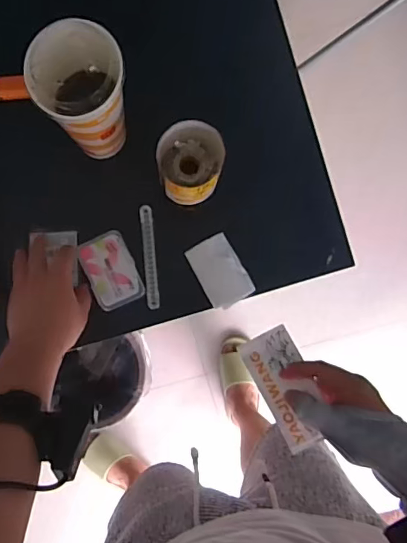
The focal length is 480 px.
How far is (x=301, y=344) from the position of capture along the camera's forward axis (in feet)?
4.42

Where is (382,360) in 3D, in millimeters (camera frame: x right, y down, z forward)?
(497, 260, 1414)

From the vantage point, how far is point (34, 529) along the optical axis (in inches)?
45.31

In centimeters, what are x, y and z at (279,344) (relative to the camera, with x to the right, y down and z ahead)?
(8.1, 8.2, 53.5)

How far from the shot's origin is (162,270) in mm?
623

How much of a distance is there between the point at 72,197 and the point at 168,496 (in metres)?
0.53

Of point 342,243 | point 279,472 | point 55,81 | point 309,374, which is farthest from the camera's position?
point 279,472

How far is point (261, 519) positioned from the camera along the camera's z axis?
54.1 centimetres

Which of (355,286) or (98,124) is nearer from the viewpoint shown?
(98,124)

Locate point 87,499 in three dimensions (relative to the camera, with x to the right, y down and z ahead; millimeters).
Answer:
(-306, 607, 1199)

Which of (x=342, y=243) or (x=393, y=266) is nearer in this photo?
(x=342, y=243)

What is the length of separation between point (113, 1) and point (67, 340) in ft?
1.85

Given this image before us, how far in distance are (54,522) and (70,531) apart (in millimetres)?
49

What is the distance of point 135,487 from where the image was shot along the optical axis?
851 mm

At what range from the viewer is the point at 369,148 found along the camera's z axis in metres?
1.36

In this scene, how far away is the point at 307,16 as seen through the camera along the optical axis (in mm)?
1275

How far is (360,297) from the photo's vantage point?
1.37 m

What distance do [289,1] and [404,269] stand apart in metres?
0.74

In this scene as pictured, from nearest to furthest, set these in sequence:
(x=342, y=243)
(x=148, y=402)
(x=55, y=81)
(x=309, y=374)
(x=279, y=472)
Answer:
1. (x=55, y=81)
2. (x=309, y=374)
3. (x=342, y=243)
4. (x=279, y=472)
5. (x=148, y=402)

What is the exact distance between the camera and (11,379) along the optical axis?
0.44 meters

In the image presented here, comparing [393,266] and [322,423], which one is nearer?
[322,423]

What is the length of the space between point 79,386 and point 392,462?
925 millimetres

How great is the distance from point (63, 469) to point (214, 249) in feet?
1.00
